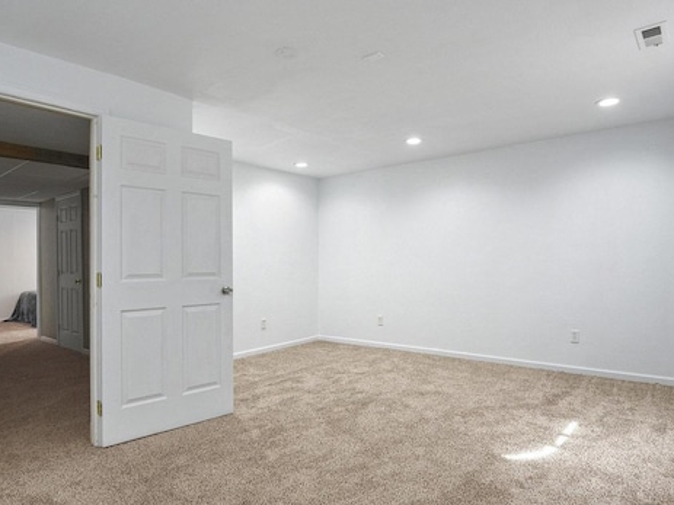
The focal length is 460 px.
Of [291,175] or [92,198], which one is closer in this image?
[92,198]

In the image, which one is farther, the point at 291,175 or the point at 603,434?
the point at 291,175

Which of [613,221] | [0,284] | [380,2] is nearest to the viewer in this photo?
[380,2]

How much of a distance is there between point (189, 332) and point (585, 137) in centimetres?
412

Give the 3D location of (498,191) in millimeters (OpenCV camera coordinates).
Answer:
(1808, -679, 5093)

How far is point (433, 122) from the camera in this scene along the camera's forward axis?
4152 millimetres

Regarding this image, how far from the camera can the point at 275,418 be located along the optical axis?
3313 millimetres

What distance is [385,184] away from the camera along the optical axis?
19.8ft

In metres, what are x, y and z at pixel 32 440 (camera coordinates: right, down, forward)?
(-1.99, 1.23, 2.96)

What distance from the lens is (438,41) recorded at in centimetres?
261

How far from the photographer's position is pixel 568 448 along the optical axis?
107 inches

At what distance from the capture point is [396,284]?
5892 millimetres

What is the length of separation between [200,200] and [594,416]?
3.30 meters

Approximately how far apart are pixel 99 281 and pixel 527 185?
4176 millimetres

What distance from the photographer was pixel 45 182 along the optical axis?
5.84 metres

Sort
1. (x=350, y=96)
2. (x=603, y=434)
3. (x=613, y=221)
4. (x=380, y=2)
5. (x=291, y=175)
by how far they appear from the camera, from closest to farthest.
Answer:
1. (x=380, y=2)
2. (x=603, y=434)
3. (x=350, y=96)
4. (x=613, y=221)
5. (x=291, y=175)

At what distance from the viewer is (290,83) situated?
323cm

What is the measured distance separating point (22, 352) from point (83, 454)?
4259 millimetres

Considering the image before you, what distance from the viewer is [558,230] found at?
15.4 feet

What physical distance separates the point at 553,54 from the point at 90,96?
2889 mm

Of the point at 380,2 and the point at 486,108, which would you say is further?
the point at 486,108

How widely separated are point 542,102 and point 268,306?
12.8 feet

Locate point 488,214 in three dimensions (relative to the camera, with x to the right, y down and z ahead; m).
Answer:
(1.72, -0.43, 5.16)
